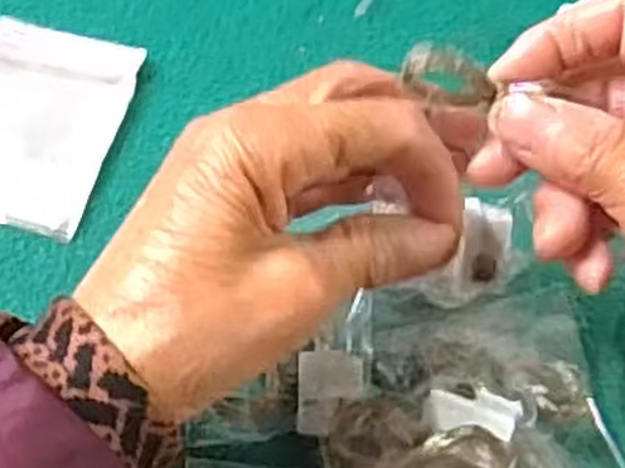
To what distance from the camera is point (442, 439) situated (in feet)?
0.92

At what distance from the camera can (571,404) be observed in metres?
0.31

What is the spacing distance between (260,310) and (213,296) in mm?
12

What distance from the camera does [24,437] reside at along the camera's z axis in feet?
0.69

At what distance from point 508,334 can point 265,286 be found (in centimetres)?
11.8

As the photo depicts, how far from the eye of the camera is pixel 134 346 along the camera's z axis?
224mm

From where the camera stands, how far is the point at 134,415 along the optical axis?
0.735 feet

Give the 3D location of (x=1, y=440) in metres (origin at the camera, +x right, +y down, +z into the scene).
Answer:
(-0.071, 0.048, 0.207)

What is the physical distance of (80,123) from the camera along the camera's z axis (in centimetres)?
37.2

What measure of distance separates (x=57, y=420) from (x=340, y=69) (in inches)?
5.15

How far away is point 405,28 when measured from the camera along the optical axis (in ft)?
1.38

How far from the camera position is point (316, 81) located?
0.891 ft

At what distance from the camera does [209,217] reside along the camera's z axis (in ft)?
0.76

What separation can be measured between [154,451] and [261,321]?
43mm

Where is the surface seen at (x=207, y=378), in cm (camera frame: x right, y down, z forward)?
(-2.7, 3.6, 23.0)

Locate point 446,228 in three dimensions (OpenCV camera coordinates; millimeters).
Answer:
(36, -2, 270)

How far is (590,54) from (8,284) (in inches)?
8.22
